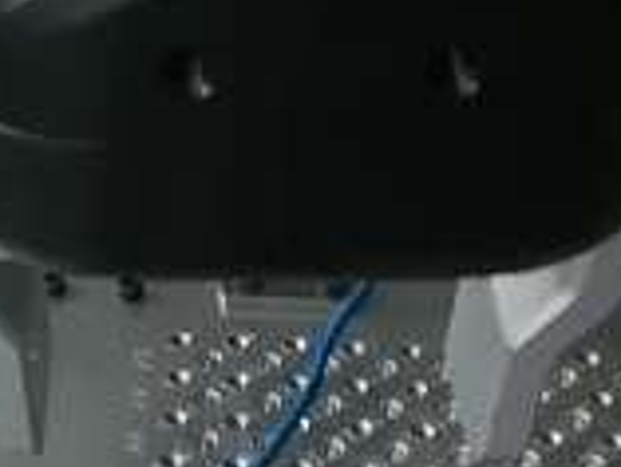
The depth of pixel (401,433) is 39 centimetres.
The depth at pixel (377,370) is 41 centimetres.
The depth of pixel (136,437) is 37 centimetres.
From the viewpoint of this photo, pixel (85,397) is 39 centimetres away.
The segment joining pixel (401,433) and pixel (227,381) has a length of 6 centimetres.
The distance between the lens and pixel (381,429) is 39 centimetres.
Pixel (294,401) lies at roughly 39 centimetres from the camera.
